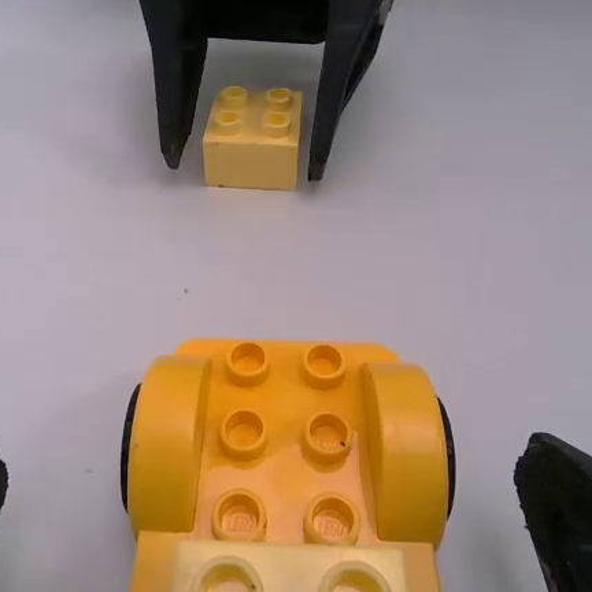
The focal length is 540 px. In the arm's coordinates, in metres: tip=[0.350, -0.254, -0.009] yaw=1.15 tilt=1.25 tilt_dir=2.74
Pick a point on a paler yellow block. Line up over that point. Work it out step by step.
Paler yellow block: pixel (291, 569)
Spot straight below the gripper: (258, 473)
Gap right in the picture ≈ 0.005 m
Gap up in the picture ≈ -0.021 m
Picture right, in the arm's axes = (cos(yaw), sin(yaw)) = (cos(1.15), sin(1.15)) = (0.408, 0.913)
Picture up, in the arm's axes = (-sin(yaw), cos(yaw)) = (-0.913, 0.408)
Move = gap right · picture right + gap up · picture up = 0.005 · (0.408, 0.913) + (-0.021) · (-0.913, 0.408) = (0.021, -0.004) m
New position = tip + move = (0.350, -0.254) + (0.021, -0.004) = (0.371, -0.258) m
Length of the move = √(0.021² + (-0.004)²) = 0.021 m
Lined up before the move (within 0.02 m)? 0.021 ≥ 0.02, so no
